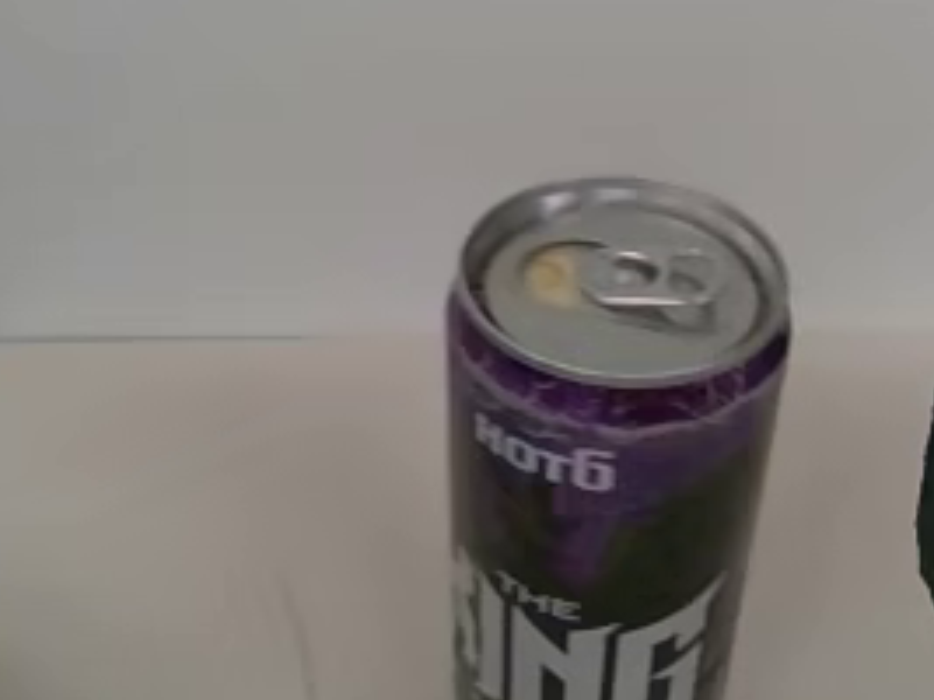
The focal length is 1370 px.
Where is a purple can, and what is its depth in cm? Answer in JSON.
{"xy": [610, 572], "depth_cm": 22.3}
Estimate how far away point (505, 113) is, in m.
0.392
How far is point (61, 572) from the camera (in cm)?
36.2
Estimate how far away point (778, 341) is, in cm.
21.4
